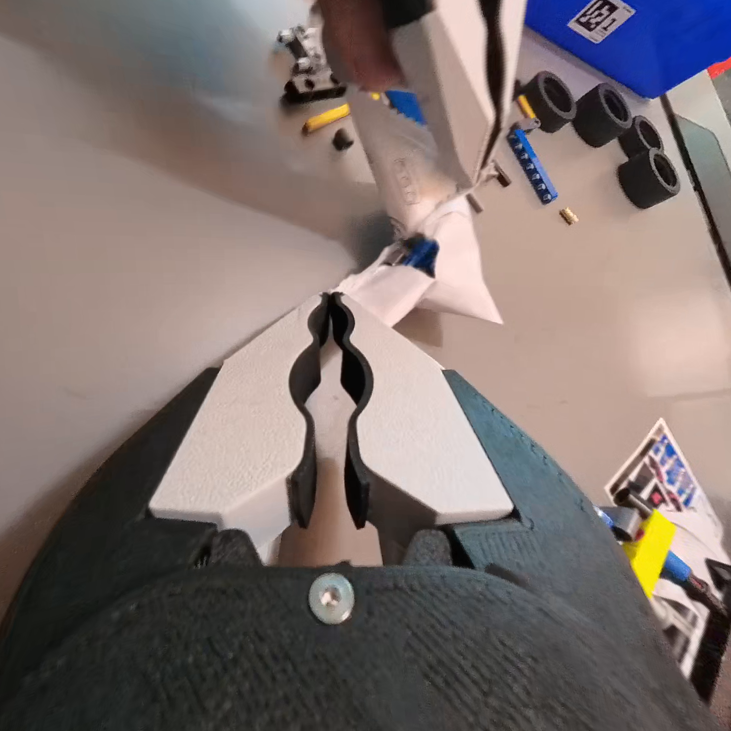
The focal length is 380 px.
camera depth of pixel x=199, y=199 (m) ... 0.146
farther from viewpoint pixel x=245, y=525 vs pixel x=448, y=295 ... pixel x=448, y=295
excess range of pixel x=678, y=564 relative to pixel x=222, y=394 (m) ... 0.052
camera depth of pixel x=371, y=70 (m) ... 0.117
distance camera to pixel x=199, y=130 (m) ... 0.150
